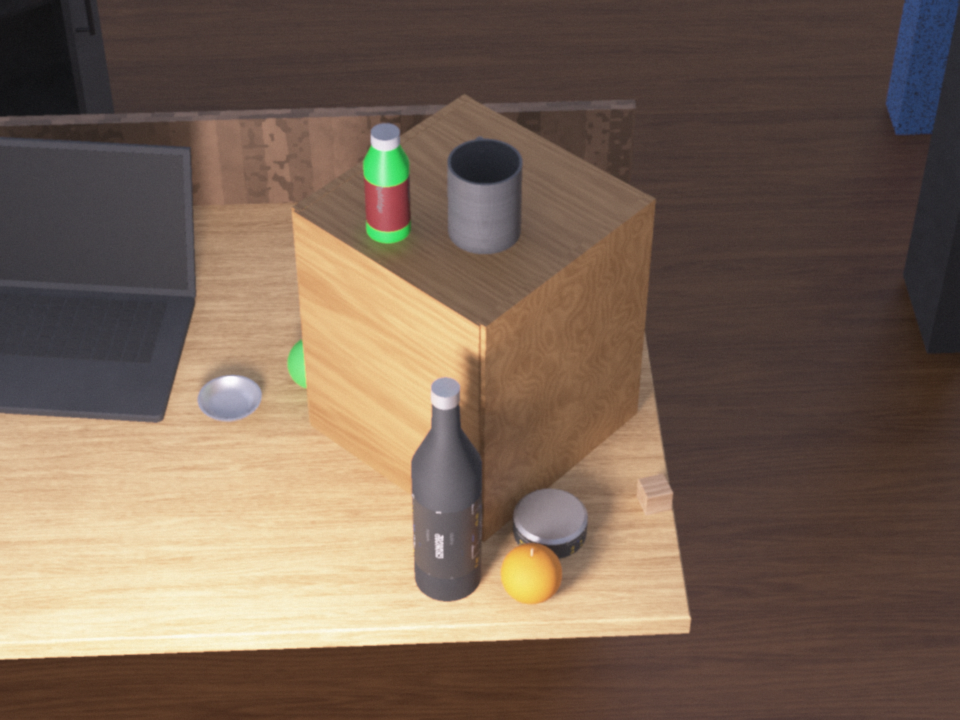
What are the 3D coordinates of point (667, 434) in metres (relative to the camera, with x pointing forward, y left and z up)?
(3.519, -0.338, -0.134)

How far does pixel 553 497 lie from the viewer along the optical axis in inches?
88.54

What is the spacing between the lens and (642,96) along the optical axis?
13.944 ft

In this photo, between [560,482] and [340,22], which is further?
[340,22]

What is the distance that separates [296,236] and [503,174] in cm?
24.5

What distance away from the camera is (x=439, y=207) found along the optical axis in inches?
84.59

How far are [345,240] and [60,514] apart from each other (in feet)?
1.612

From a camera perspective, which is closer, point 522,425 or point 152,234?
point 522,425

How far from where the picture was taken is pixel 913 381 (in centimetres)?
361.9

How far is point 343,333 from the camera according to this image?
220.7cm

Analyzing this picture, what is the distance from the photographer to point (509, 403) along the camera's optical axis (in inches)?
83.85

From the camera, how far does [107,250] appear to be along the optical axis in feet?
8.230

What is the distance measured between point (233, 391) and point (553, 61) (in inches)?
82.87

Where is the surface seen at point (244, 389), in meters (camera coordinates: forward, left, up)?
(2.413, 0.291, -0.036)

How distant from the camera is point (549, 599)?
7.172 ft

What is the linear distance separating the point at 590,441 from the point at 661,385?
1.294 m
